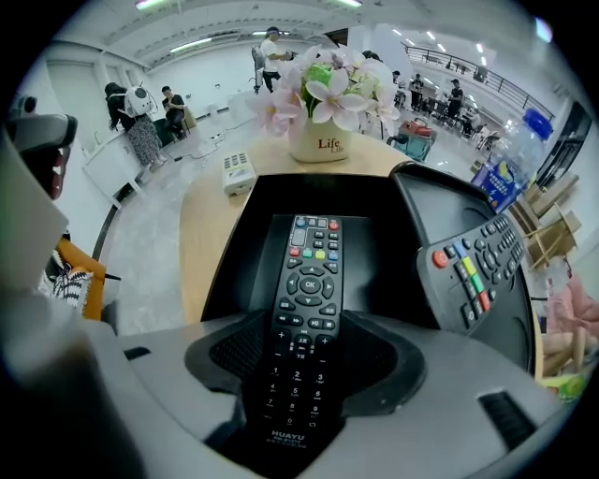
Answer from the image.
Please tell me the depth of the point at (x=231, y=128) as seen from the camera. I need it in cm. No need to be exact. 193
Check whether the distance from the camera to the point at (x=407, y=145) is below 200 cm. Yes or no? Yes.
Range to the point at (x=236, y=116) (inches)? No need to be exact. 101
